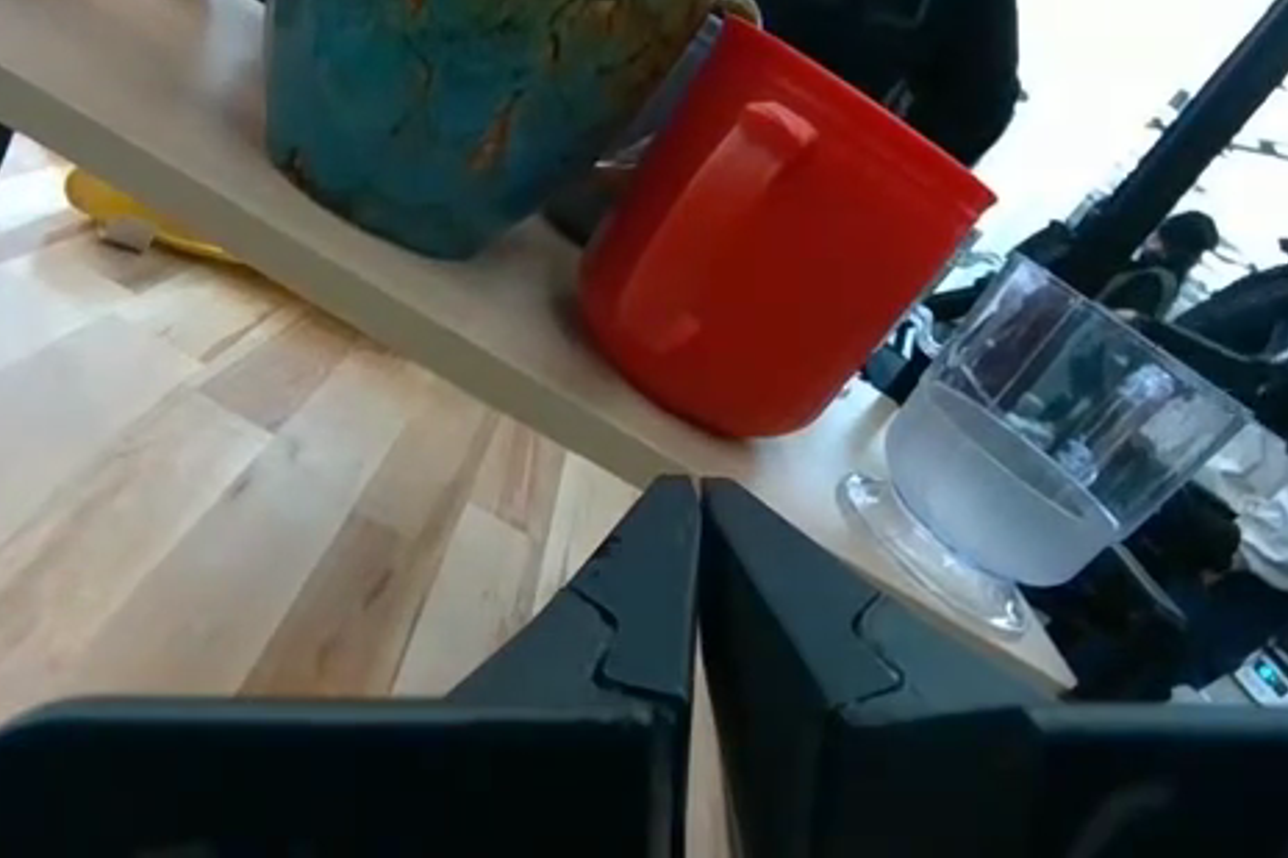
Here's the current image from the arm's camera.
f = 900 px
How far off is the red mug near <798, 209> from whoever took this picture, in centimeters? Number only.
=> 21.0
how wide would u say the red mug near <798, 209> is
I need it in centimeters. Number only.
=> 7.6
